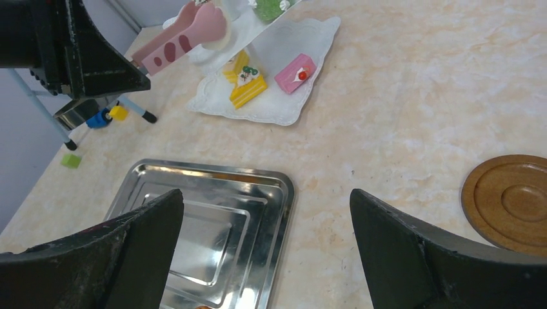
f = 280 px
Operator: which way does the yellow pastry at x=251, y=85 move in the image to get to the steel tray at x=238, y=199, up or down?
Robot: Down.
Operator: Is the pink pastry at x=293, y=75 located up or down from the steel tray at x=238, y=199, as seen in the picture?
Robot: Up.
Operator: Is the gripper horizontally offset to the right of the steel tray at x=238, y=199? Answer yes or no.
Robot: Yes.
